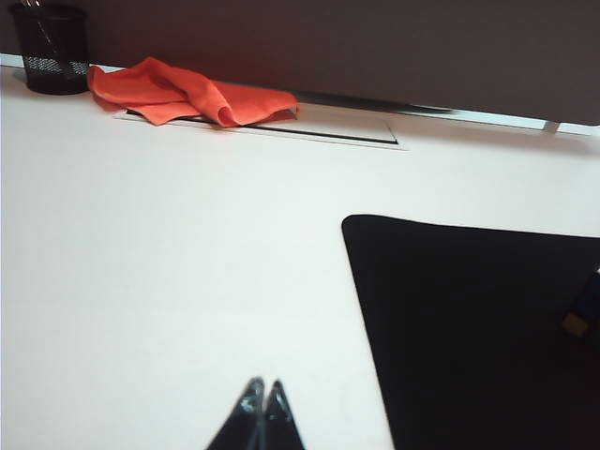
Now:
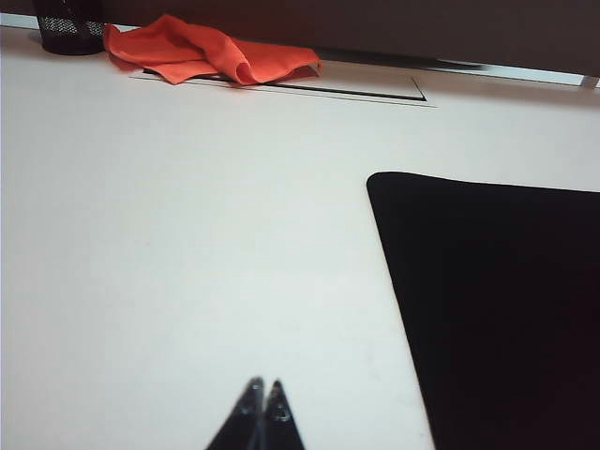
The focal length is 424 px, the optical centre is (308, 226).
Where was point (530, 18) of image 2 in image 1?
[494, 68]
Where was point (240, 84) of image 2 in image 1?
[221, 126]
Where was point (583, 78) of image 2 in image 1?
[545, 123]
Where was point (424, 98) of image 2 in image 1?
[396, 142]
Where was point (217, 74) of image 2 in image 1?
[199, 116]
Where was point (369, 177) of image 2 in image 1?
[344, 220]
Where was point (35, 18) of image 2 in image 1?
[20, 57]
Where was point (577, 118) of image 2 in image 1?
[539, 162]
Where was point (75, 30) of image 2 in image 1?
[60, 69]
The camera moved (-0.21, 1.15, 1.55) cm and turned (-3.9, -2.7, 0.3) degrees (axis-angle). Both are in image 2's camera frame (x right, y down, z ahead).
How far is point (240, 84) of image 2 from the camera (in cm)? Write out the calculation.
Match in image 1: (221, 126)
Lens distortion: small
Corrected for the turn = (221, 126) rotated by (3.9, 2.7, -0.3) degrees = (240, 96)
Disparity in y = 96 − 84 = 12 px
Pixels from centre = 96 − 226 = -130 px
Depth = (focal length × move down − pixels from centre × move ahead) / disparity = (424 × 1.15 − (-130) × 1.55) / 12 = (487.6 − (-201.5)) / 12 = 689.1 / 12 = 57.4 cm
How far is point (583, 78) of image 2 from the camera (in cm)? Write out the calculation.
Match in image 1: (545, 123)
Lens distortion: small
Corrected for the turn = (545, 123) rotated by (3.9, 2.7, -0.3) degrees = (576, 87)
Disparity in y = 87 − 78 = 9 px, too small to triangulate
Depth ≈ 72.6 cm
